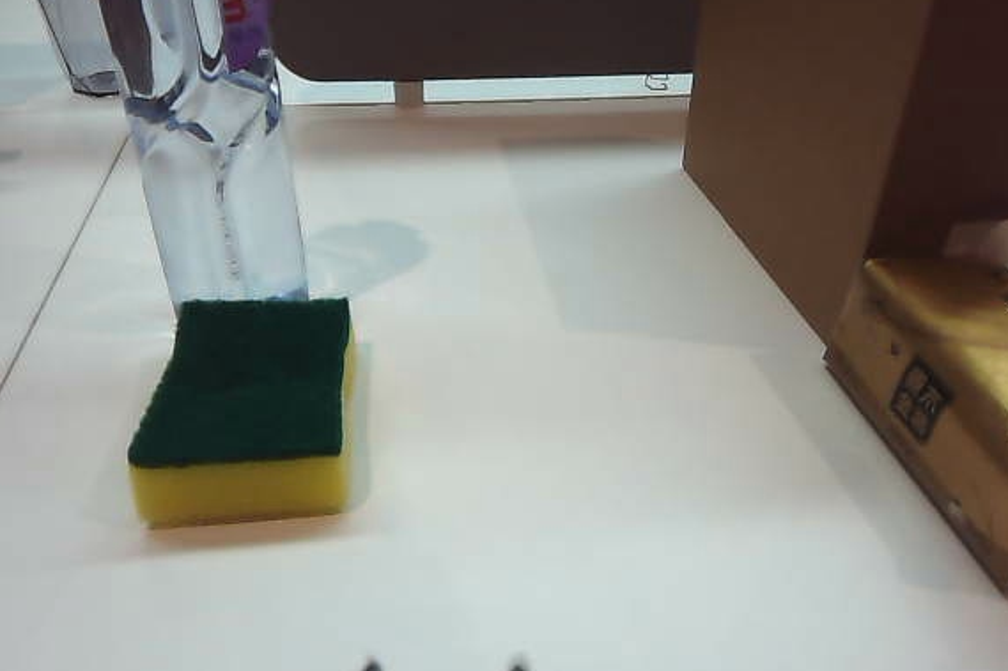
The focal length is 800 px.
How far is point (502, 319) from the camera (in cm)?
40.2
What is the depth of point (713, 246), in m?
0.472
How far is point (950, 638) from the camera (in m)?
0.257
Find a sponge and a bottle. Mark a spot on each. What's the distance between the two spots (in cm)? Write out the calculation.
Sponge: pixel (238, 441), depth ≈ 27.9 cm
Bottle: pixel (183, 7), depth ≈ 29.0 cm
Difference in the image plane ≈ 15.7 cm
Depth difference = 29.0 - 27.9 = 1.1 cm
Distance = sqrt(difference in the image plane^2 + depth difference^2) = sqrt(15.7^2 + 1.1^2) = 15.7 cm
